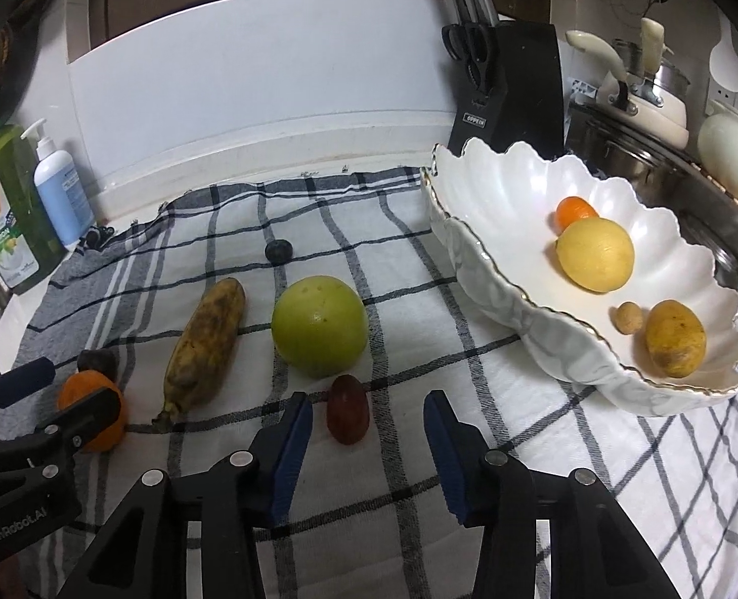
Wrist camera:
The spot at pixel (x=359, y=54) or the spot at pixel (x=570, y=278), which one's closer?
spot at pixel (x=570, y=278)
Tell me if the spot at pixel (x=424, y=569) is nearer to the camera than 19 cm. True or false?
true
What depth would a depth sensor at the camera report for the spot at pixel (x=449, y=373) (centimetres)? Leave out the unit.
15.8
Now find how far the spot at pixel (x=525, y=351) is from the spot at pixel (x=570, y=278). Answer in centimetres. Leave out the unit.
8.5
